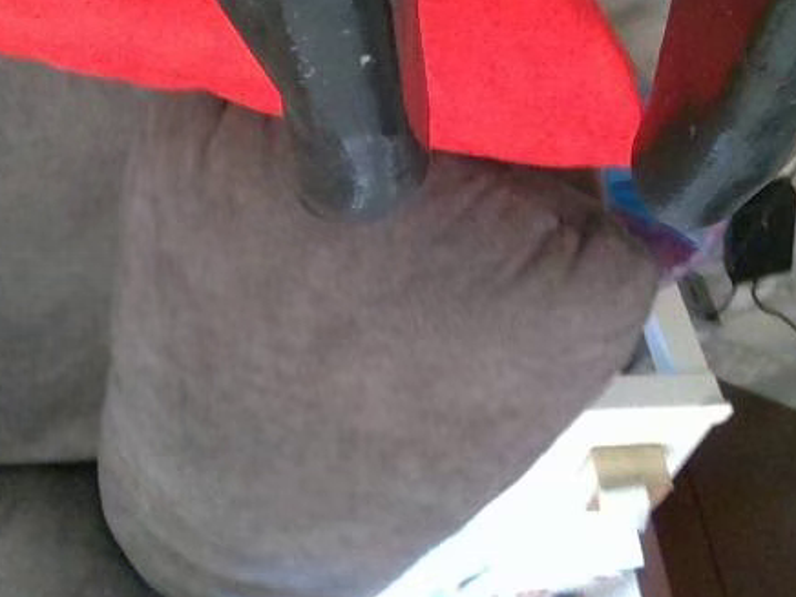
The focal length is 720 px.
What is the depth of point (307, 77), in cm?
6.5
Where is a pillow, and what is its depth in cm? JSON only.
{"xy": [329, 389], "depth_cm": 33.7}
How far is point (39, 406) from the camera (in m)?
0.55
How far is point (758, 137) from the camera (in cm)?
7.5
